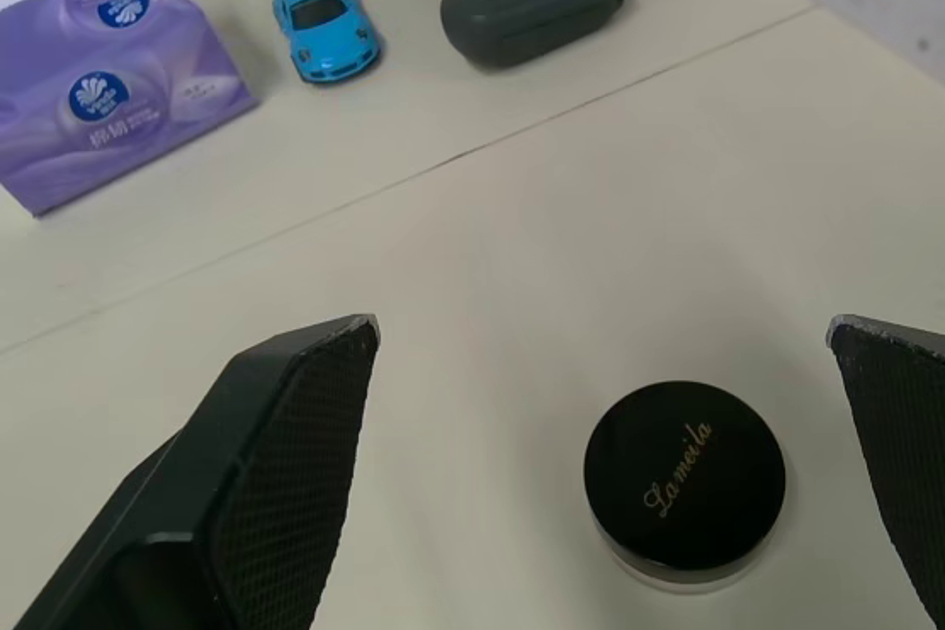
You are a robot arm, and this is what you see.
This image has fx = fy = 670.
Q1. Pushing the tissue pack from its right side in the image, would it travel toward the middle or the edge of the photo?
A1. the edge

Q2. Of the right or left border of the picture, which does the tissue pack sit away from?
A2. right

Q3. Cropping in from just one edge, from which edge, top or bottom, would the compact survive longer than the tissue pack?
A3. top

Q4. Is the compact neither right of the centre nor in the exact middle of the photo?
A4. no

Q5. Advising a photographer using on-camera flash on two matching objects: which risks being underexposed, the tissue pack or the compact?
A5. the tissue pack

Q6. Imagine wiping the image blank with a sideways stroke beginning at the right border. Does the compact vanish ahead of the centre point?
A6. yes

